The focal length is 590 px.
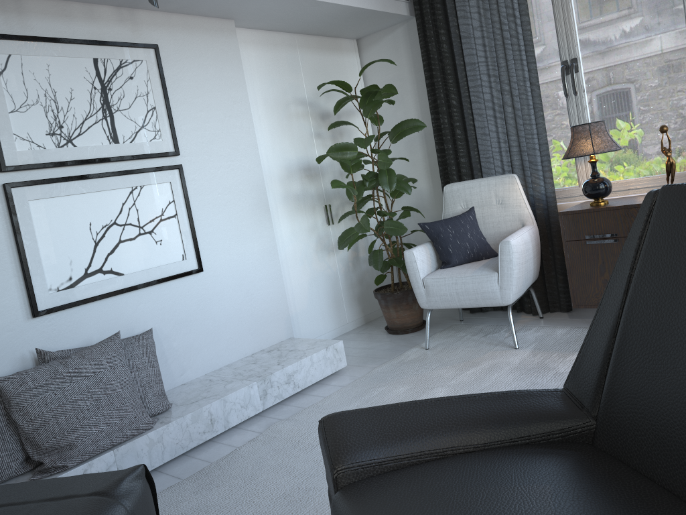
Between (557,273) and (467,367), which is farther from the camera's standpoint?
(557,273)

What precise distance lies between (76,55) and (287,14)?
119 centimetres

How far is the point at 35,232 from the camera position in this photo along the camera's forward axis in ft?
7.58

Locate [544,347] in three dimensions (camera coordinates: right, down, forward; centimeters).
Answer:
(95, 54, 280)

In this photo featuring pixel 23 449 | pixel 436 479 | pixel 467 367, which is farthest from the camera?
pixel 467 367

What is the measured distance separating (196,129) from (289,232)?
851 mm

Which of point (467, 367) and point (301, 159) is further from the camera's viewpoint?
point (301, 159)

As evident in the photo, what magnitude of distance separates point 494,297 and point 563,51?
1.41 metres

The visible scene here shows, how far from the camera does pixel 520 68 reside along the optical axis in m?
3.26

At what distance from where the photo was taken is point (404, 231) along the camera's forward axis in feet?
10.8

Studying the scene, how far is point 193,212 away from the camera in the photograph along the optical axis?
287 cm

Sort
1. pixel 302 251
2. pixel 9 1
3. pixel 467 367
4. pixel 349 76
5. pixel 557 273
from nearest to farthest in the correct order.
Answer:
1. pixel 9 1
2. pixel 467 367
3. pixel 557 273
4. pixel 302 251
5. pixel 349 76

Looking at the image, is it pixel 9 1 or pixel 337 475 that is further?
pixel 9 1

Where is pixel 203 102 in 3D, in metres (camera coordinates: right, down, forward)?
(-0.70, -0.66, 2.97)

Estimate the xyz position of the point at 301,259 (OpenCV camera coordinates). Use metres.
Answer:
(-0.25, 0.15, 3.53)

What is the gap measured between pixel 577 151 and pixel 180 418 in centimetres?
211

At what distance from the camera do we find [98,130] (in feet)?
8.29

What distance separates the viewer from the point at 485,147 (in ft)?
11.4

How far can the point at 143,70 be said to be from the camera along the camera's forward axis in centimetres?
271

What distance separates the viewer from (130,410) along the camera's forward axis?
85.8 inches

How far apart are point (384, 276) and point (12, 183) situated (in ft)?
6.84

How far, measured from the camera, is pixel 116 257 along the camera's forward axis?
8.35 ft

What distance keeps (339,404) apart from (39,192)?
4.91 feet
